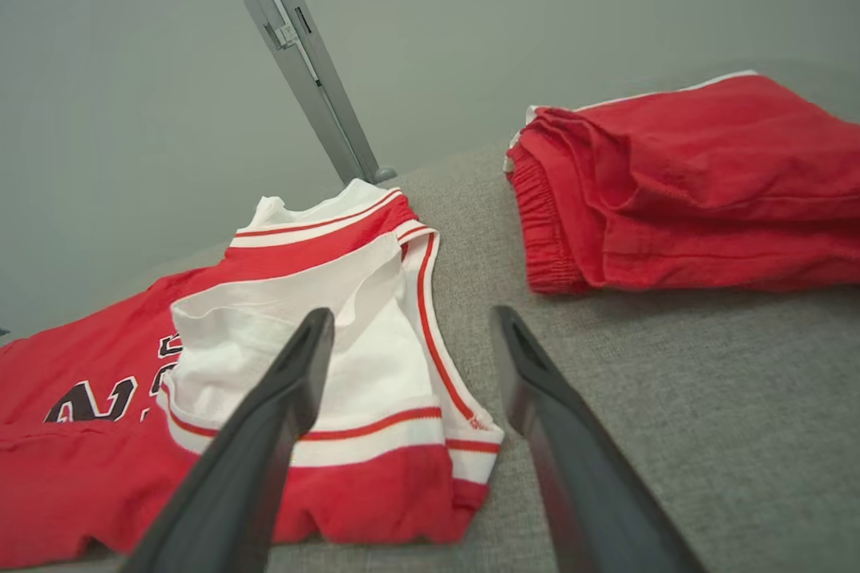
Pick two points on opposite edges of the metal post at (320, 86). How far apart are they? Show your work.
Actual size ≈ 7.3 cm
Edge pixels: (296, 100), (339, 77)
Apparent size = √((339 − 296)² + (100 − 77)²) = 49 px
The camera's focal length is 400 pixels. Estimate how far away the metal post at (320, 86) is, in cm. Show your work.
Depth = focal length × actual size / apparent size = 400 × 7.3 / 49 = 59.6 cm
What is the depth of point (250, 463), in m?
0.065
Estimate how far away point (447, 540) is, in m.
0.121
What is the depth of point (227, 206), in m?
0.712
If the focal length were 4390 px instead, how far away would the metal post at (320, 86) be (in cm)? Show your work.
Depth = focal length × actual size / apparent size = 4390 × 7.3 / 49 = 654.0 cm
